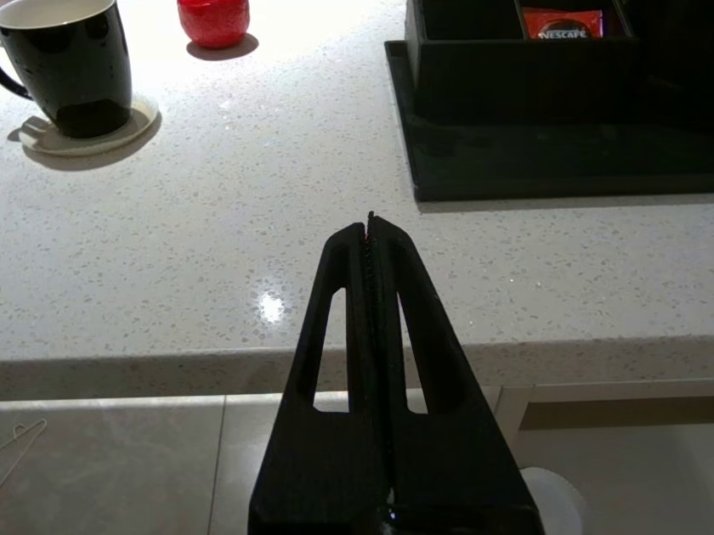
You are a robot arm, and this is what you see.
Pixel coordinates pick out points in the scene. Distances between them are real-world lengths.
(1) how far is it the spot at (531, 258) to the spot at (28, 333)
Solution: 284 millimetres
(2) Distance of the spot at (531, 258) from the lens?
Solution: 322 millimetres
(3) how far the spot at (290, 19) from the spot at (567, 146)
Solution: 372 millimetres
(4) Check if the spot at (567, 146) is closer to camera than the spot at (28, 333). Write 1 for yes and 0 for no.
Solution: 0
